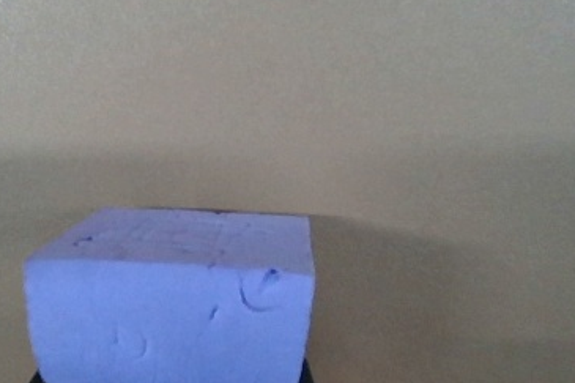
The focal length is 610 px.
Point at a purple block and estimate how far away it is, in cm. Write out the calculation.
Pixel: (180, 309)
Endpoints: (27, 300), (308, 315)
Size in pixels = √((308 − 27)² + (315 − 300)²) = 281 px
Physical size ≈ 5.9 cm
Depth = focal length × physical size / size in pixels = 610 × 5.9 / 281 = 12.8 cm
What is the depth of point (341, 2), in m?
0.178
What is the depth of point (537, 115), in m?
0.176
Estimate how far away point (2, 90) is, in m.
0.198
